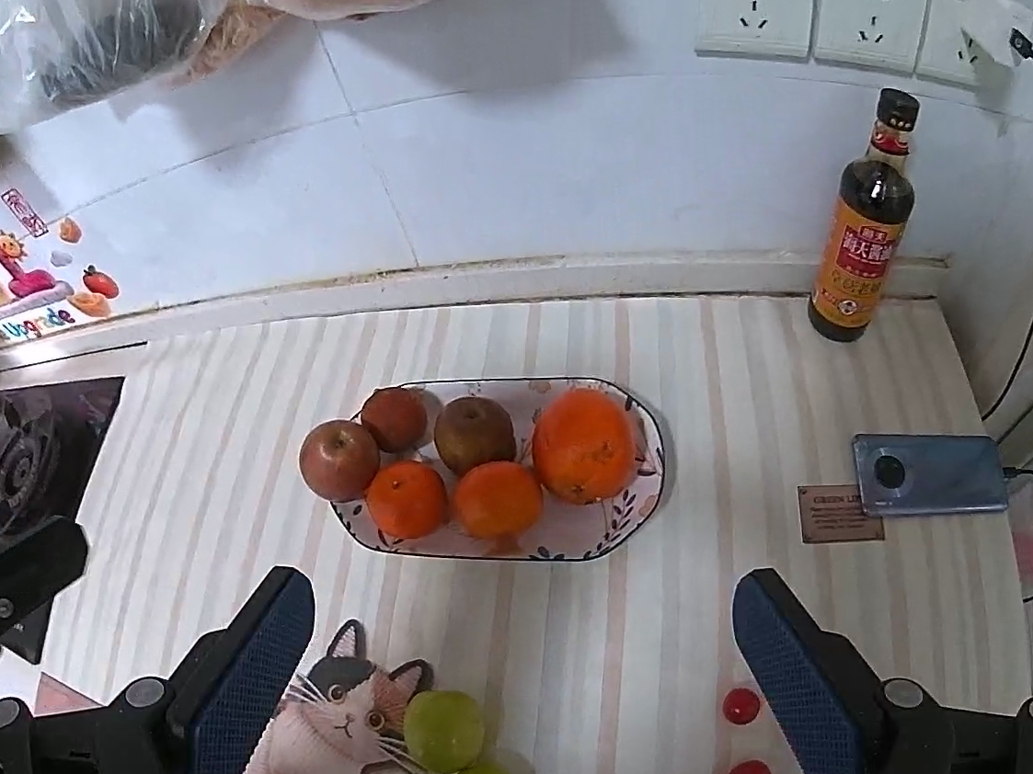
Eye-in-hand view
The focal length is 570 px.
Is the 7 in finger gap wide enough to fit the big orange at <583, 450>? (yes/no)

yes

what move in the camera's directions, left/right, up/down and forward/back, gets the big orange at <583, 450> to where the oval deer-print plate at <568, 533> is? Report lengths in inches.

0.3 in to the left, 2.6 in down, 1.5 in forward

